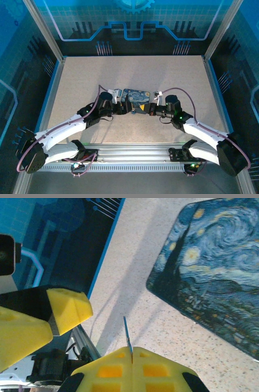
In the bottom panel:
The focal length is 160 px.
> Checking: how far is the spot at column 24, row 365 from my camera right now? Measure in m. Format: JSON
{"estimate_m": 0.373}
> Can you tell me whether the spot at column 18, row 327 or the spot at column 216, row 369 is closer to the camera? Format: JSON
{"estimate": "spot at column 18, row 327"}
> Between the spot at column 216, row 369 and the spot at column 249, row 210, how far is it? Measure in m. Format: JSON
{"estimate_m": 0.174}
